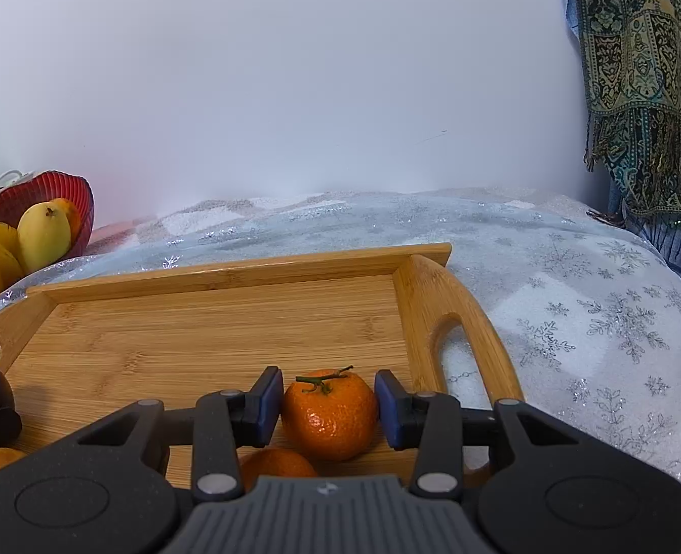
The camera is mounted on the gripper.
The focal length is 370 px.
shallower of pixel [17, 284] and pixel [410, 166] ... Pixel [17, 284].
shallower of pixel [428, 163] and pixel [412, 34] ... Pixel [412, 34].
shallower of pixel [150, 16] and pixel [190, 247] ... Pixel [190, 247].
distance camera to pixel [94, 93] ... 46 cm.
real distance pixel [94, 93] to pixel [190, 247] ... 39 cm.
